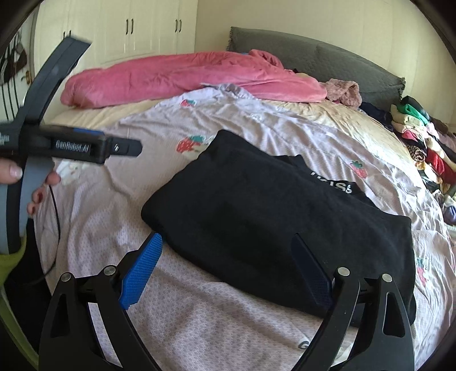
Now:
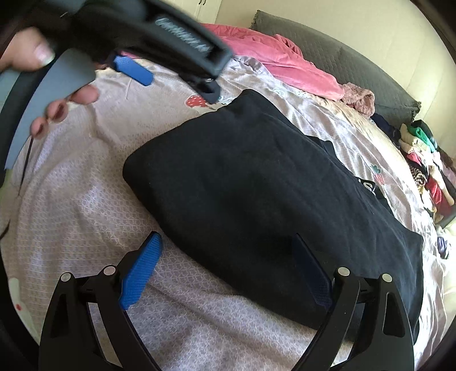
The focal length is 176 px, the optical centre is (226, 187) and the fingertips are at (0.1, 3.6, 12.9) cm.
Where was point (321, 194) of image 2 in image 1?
[282, 206]
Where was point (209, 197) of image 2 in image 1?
[197, 224]
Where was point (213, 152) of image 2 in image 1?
[197, 193]
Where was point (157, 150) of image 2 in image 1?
[160, 197]
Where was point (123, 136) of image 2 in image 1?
[134, 188]
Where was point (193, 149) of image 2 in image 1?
[184, 194]
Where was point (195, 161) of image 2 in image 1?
[186, 203]
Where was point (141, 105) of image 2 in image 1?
[142, 157]
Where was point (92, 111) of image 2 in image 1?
[105, 168]
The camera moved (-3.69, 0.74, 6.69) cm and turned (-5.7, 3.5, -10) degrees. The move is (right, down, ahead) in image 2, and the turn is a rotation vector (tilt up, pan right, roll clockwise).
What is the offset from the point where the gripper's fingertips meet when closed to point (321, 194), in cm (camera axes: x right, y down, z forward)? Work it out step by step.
Match in image 1: (282, 206)
Lens distortion: too large to triangulate
Depth ≈ 14.7 cm
Right of the camera ≈ 8.9 cm
Down from the camera ≈ 0.6 cm
Offset = (right, down, depth) - fingertips = (8.9, 0.6, 14.7) - (0.1, 3.6, 12.9) = (8.8, -3.0, 1.8) cm
Is that point where the fingertips would close? no
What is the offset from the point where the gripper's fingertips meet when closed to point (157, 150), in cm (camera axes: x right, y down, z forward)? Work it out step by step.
Match in image 1: (160, 197)
Lens distortion: too large to triangulate
Depth ≈ 11.7 cm
Right of the camera ≈ -5.0 cm
Down from the camera ≈ -2.7 cm
Offset = (right, down, depth) - fingertips = (-5.0, -2.7, 11.7) - (0.1, 3.6, 12.9) = (-5.1, -6.3, -1.2) cm
Is that point where the fingertips would close? no
